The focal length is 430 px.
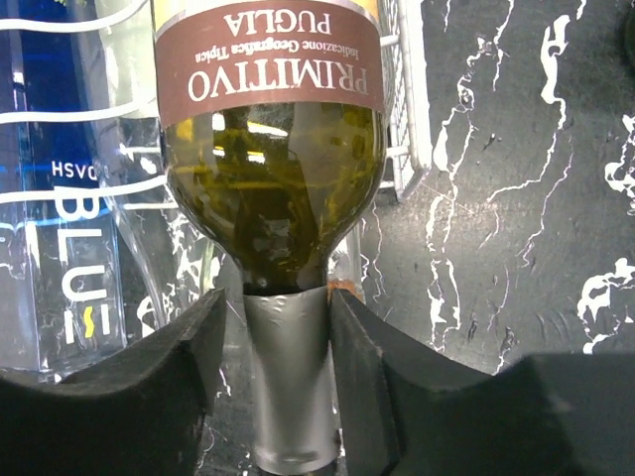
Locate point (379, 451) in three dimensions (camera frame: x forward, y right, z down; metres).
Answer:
(0.069, 0.010, 0.034)

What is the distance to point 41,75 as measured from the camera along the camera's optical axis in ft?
0.761

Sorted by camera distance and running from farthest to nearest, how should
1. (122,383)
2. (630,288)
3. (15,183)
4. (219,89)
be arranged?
(630,288), (15,183), (219,89), (122,383)

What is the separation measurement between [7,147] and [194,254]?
0.128m

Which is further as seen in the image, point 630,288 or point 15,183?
point 630,288

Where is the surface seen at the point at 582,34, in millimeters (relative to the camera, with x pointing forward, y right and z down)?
(269, 158, -122)

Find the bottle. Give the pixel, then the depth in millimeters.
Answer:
[273,178], 114 millimeters

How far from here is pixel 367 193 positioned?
0.426ft

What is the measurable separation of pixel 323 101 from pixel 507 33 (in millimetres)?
218

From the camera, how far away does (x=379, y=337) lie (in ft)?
0.320

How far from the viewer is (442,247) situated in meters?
0.279

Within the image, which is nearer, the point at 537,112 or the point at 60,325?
the point at 60,325

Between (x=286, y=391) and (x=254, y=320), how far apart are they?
0.076 ft

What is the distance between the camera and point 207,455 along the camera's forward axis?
0.099 m

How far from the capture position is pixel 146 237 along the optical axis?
0.988 ft

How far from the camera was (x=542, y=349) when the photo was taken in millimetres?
273

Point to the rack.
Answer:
[405,129]

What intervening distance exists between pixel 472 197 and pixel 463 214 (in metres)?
0.012

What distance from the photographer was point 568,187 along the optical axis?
0.888 ft
